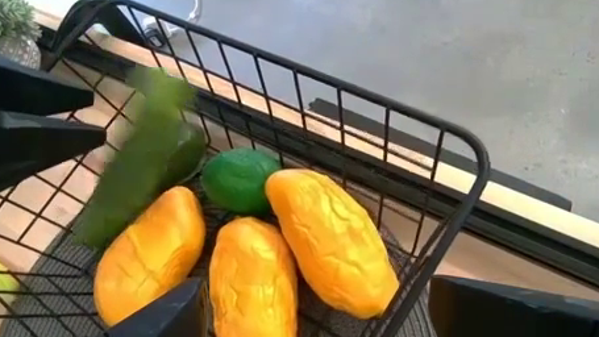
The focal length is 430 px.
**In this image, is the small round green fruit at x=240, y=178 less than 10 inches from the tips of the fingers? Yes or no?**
Yes.

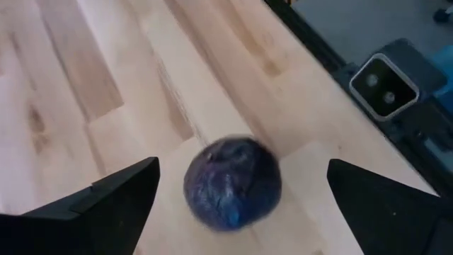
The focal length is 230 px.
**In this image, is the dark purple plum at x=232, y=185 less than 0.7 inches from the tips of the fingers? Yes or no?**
No.

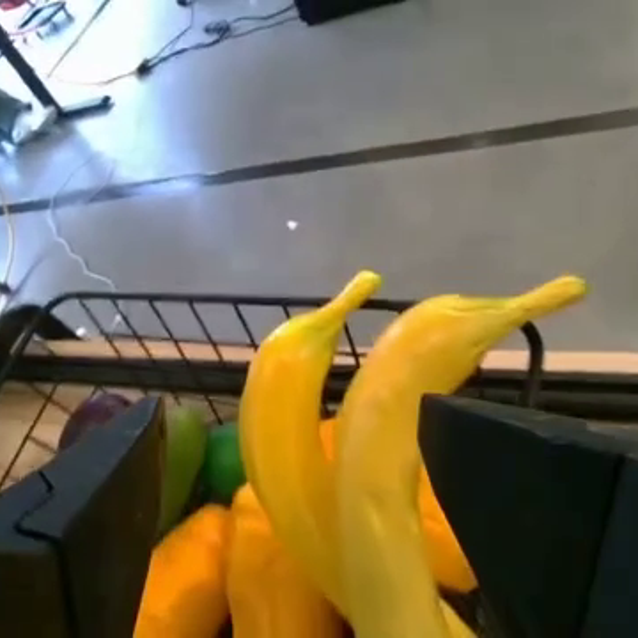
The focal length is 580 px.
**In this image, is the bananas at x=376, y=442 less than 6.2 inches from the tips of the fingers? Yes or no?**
Yes.

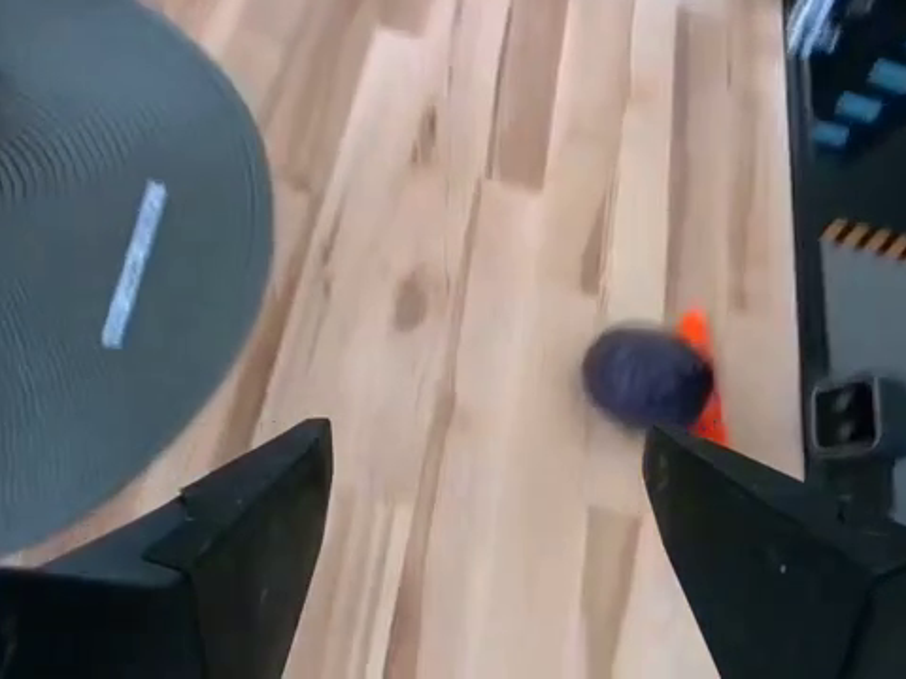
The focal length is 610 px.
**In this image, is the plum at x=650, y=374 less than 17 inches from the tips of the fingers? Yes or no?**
Yes.

